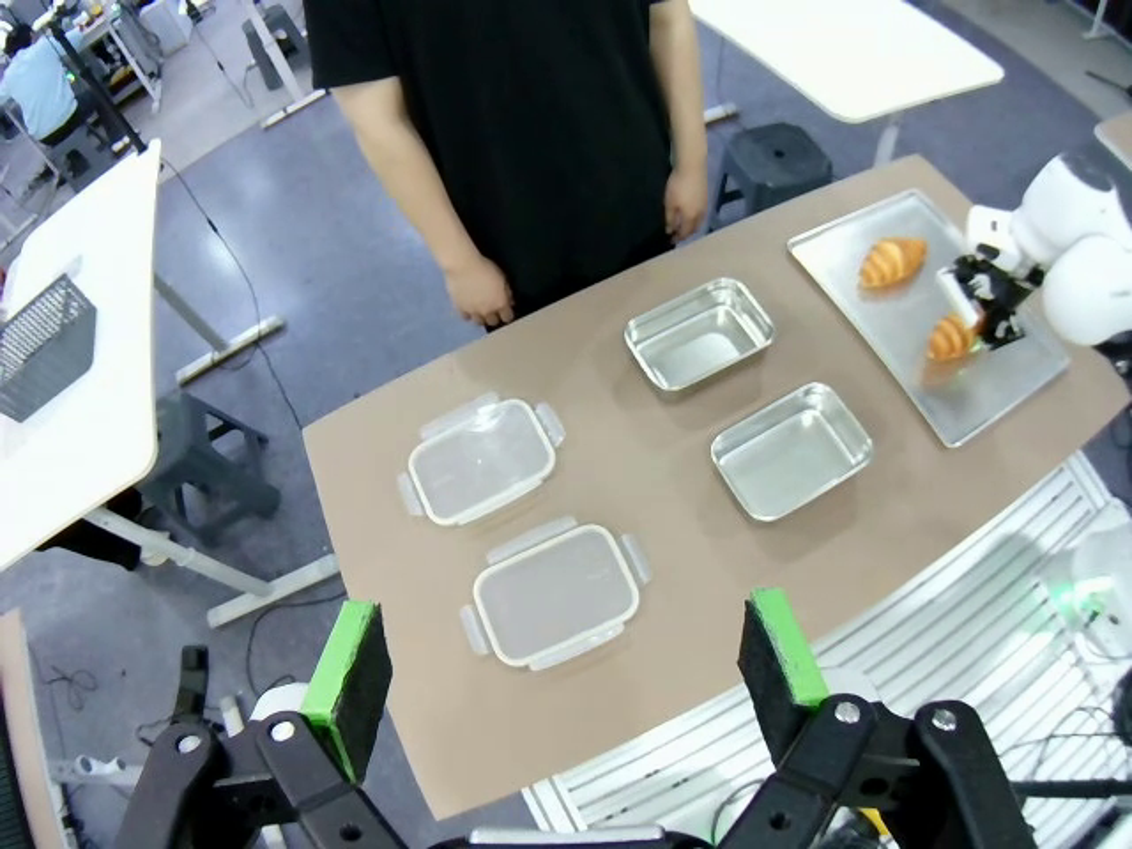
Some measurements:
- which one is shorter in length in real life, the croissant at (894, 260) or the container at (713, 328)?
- The croissant.
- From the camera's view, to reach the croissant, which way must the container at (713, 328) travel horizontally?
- Right.
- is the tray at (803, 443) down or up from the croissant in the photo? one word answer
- Down.
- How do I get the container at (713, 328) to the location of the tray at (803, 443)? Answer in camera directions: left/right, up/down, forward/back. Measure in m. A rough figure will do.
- 0.10 metres right, 0.16 metres down and 0.10 metres back.
